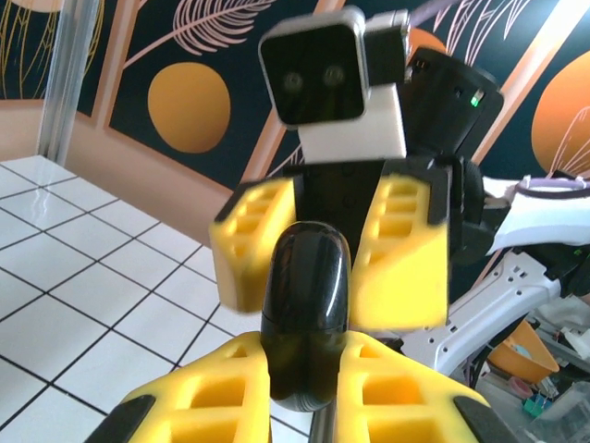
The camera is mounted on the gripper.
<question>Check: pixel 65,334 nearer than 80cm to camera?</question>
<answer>yes</answer>
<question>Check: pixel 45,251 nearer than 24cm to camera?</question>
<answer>no</answer>
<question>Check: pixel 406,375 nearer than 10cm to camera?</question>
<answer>yes</answer>
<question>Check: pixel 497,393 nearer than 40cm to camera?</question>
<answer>no</answer>
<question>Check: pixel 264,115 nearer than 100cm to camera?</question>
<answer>yes</answer>
